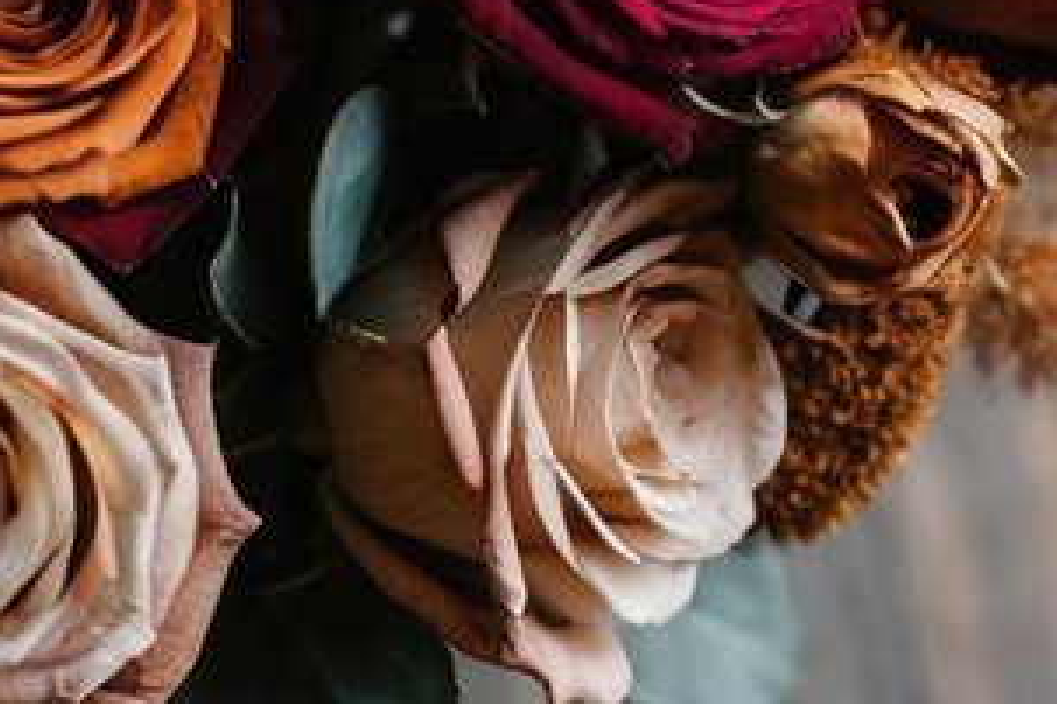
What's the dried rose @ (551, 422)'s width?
5 cm
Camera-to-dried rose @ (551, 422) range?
65 cm
